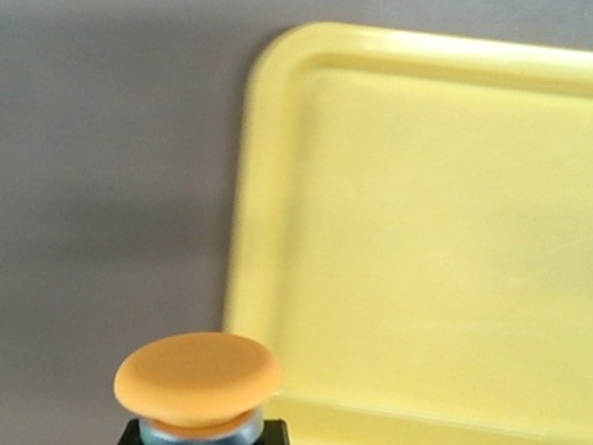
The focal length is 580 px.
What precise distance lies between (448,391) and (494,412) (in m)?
0.034

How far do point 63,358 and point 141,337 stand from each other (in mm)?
62

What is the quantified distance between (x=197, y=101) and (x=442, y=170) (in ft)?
0.466

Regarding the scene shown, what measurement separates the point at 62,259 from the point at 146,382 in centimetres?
26.1

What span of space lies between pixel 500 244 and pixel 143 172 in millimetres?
213

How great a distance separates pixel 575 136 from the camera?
324mm

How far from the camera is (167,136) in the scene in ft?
1.089

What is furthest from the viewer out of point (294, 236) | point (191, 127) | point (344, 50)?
point (294, 236)

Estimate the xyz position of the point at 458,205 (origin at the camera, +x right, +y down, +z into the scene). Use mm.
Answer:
(91, -10, 340)

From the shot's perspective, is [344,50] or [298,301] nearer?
[344,50]

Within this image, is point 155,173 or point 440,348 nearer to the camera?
point 155,173

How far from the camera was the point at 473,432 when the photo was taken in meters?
0.388

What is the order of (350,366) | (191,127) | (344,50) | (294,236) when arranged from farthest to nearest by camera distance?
(350,366), (294,236), (191,127), (344,50)

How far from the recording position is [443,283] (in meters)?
0.357

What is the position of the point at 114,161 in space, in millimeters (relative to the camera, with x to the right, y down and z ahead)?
(-108, -36, 338)

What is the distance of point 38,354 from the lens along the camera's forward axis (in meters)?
0.389

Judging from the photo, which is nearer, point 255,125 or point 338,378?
point 255,125

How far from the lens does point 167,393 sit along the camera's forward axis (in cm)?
12.6

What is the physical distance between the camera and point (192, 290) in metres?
0.366

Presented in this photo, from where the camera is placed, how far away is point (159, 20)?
310 mm

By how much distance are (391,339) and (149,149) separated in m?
0.190

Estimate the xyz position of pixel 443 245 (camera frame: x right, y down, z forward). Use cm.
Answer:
(8.5, 1.4, 34.9)

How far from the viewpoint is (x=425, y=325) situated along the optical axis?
1.206 feet
